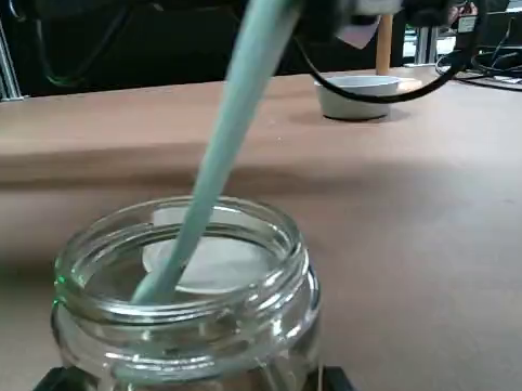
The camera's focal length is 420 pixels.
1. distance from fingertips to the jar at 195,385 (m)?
0.047 metres
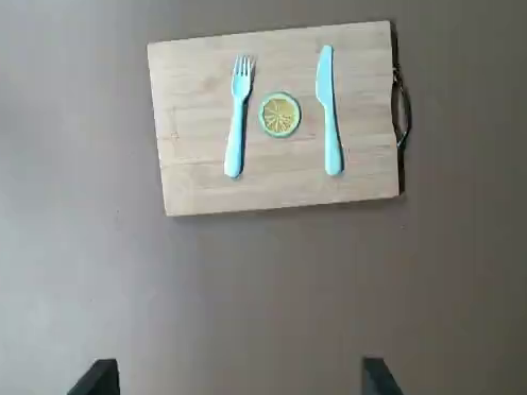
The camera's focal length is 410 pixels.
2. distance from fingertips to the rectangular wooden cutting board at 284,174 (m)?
0.441 metres
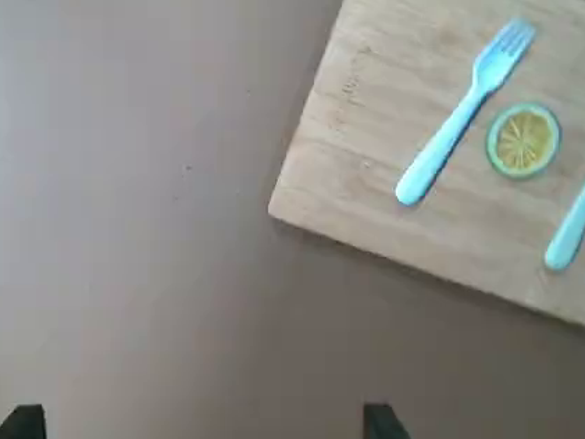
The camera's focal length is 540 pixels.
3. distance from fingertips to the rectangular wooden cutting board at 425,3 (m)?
0.373 metres
